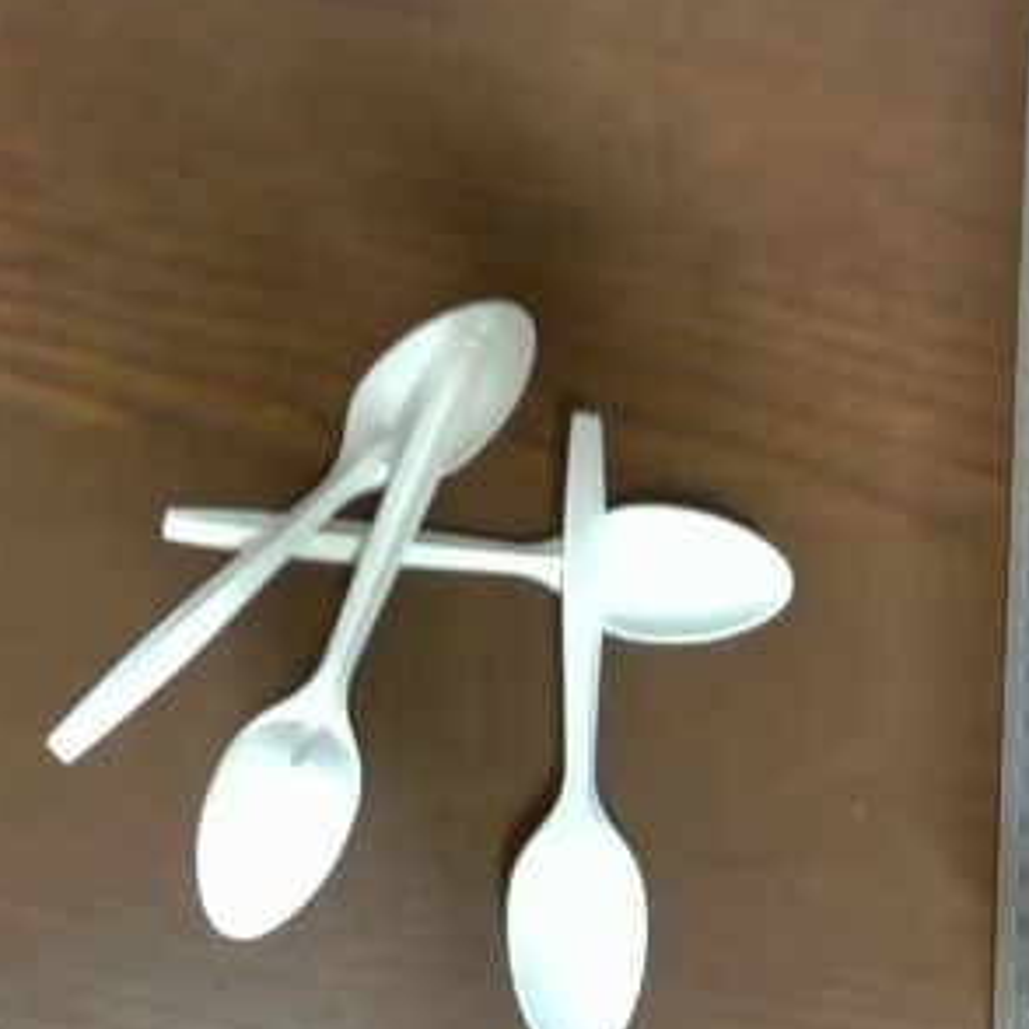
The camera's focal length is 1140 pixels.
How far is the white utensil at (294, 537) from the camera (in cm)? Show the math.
Actual span ≈ 16.7 cm
Opposite edges: (71, 761), (519, 313)
Apparent span = √((519 - 71)² + (761 - 313)²) = 634 px
Distance = focal length × actual span / apparent span = 1140 × 16.7 / 634 = 30.0 cm
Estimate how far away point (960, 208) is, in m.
0.35
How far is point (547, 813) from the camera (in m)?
0.30
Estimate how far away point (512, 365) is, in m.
0.31
